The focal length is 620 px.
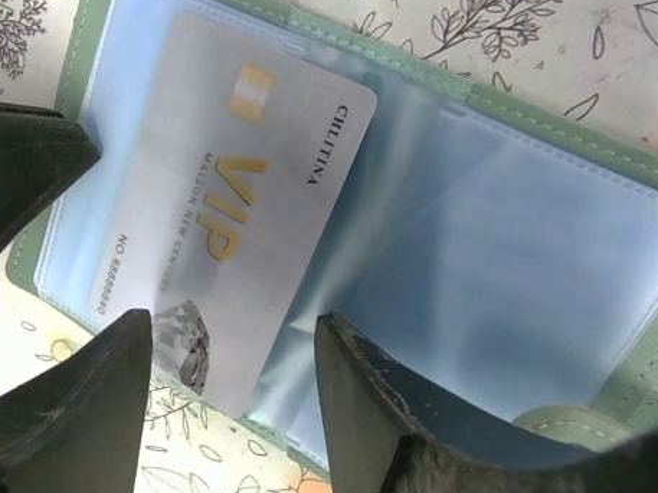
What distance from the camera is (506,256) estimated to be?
142mm

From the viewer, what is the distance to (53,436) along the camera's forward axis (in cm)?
7.0

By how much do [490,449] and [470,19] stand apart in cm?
9.4

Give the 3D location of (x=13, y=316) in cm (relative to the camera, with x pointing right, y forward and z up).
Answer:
(-10.2, 18.9, -2.3)

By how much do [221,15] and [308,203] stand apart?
0.166 ft

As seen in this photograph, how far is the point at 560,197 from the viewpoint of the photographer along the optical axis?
0.448 ft

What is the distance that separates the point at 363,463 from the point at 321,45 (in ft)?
0.306

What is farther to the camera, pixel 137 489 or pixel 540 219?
pixel 137 489

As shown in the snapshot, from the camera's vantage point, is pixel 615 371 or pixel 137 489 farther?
pixel 137 489

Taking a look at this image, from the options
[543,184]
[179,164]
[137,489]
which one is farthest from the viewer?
[137,489]

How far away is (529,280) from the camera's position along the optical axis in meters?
0.142

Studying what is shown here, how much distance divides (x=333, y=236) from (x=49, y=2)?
10.2cm

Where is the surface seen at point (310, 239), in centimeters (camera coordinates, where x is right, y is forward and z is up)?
(-0.5, 15.4, 0.2)

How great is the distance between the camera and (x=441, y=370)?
15.1 centimetres

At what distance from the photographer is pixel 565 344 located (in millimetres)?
142

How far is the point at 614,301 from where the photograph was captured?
0.452 feet

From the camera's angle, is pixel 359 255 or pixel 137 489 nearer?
pixel 359 255

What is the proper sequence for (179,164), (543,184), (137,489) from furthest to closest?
(137,489) > (179,164) > (543,184)

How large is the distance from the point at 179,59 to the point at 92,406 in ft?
0.324

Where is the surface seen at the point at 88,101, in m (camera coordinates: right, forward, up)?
(-0.066, 0.165, 0.040)

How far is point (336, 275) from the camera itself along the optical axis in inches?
6.07

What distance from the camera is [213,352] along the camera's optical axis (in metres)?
0.168

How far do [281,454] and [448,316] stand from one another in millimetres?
61
